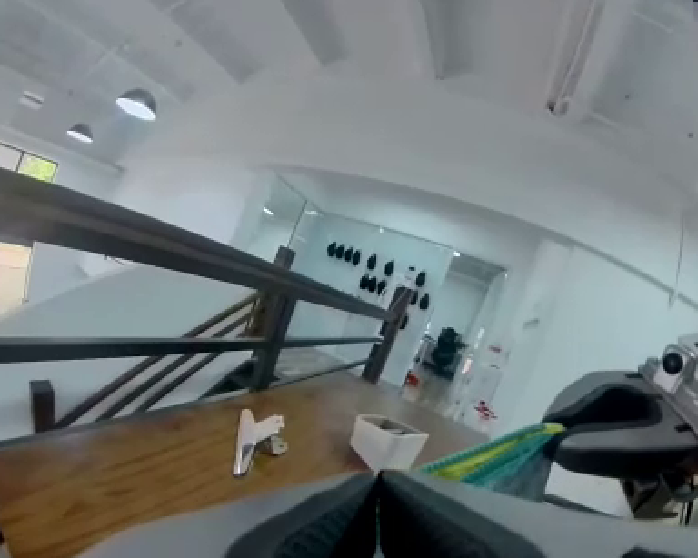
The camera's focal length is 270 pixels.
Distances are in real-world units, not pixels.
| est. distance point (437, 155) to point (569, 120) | 1.40 meters |
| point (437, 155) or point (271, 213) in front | Point (437, 155) |
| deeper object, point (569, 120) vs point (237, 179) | Point (237, 179) |
